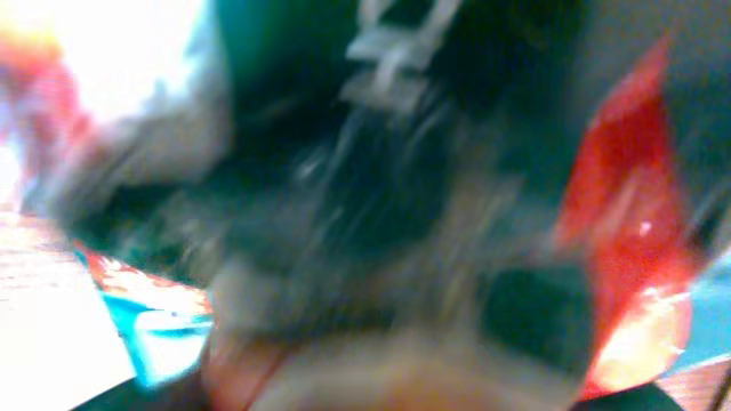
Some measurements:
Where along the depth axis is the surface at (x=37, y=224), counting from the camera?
Estimated at 130 millimeters.
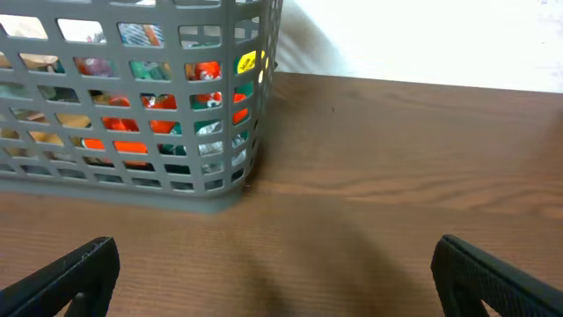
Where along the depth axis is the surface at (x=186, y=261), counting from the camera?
Estimated at 263 millimeters.
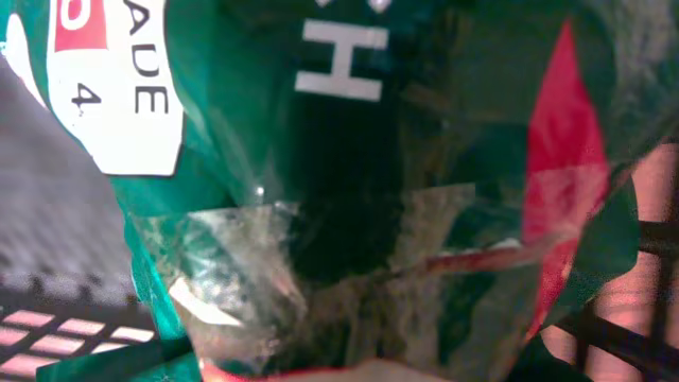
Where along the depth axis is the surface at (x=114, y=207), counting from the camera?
Estimated at 280 millimeters.
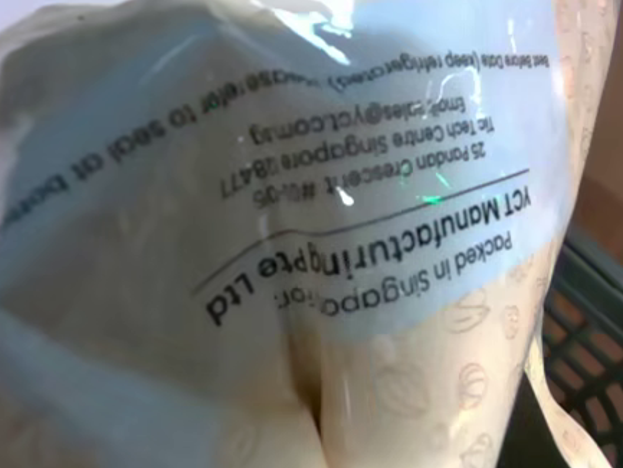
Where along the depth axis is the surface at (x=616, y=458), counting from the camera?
Estimated at 287 millimeters.
